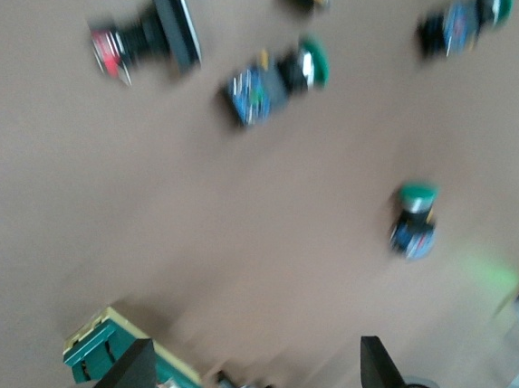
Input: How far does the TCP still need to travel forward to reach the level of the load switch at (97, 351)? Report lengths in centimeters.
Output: about 9.7 cm
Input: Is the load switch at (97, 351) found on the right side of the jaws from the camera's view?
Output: nope
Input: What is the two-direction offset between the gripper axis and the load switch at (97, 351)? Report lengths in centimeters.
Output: 12.9 cm to the left and 5.6 cm down
